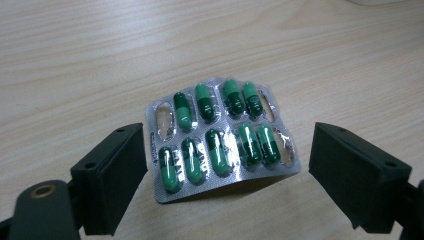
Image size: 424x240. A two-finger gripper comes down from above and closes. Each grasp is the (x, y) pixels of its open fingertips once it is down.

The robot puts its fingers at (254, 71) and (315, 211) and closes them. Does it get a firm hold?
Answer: No

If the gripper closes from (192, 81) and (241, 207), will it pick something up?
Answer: Yes

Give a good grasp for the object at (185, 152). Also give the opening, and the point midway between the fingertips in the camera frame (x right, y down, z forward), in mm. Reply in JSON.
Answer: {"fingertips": [[202, 77], [233, 216]], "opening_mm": 83, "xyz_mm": [2, 9, 120]}

